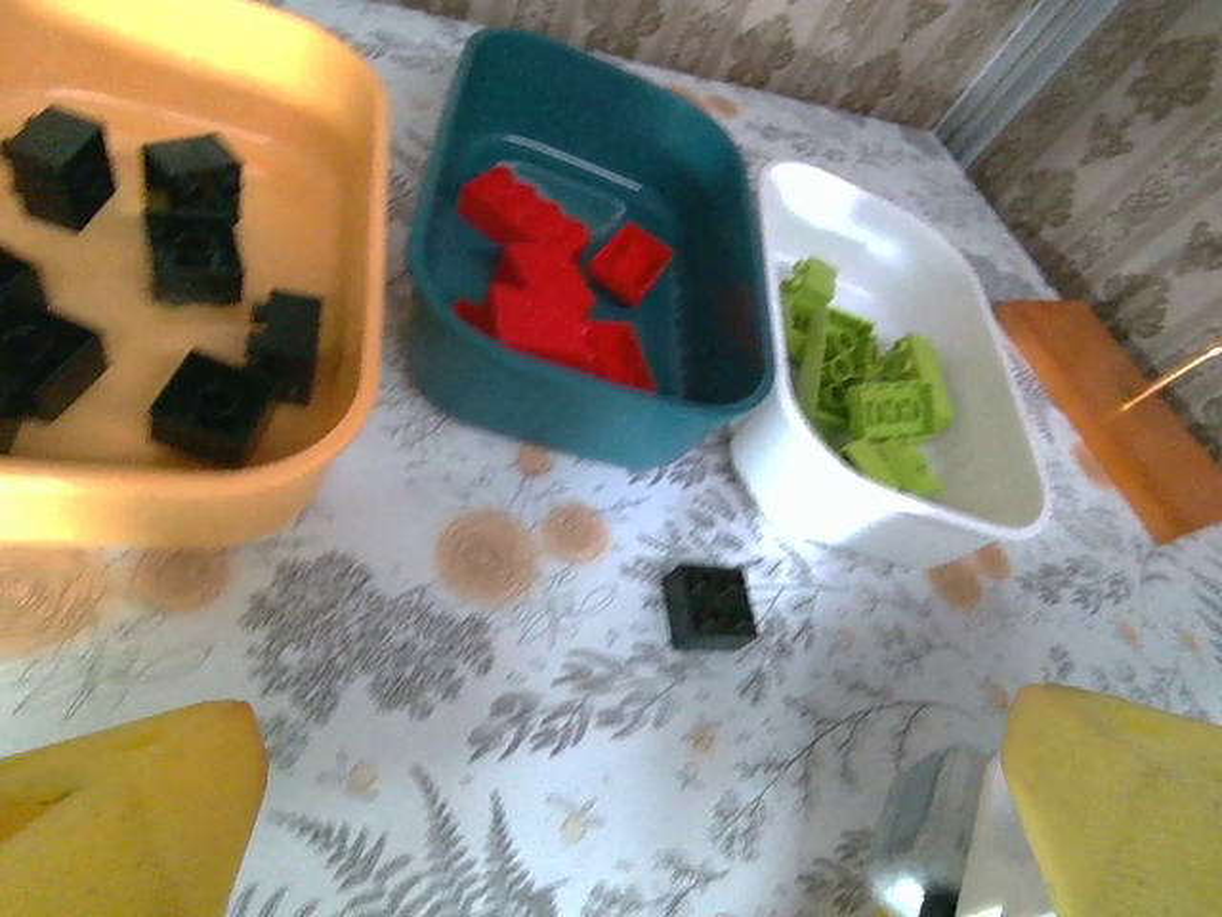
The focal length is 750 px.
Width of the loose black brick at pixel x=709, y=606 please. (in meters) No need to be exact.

0.04 m

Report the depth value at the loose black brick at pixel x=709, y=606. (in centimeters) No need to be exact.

30 cm

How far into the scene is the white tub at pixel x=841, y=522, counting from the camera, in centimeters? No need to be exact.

35 cm

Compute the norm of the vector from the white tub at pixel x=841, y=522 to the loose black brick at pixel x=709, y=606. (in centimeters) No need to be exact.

9 cm

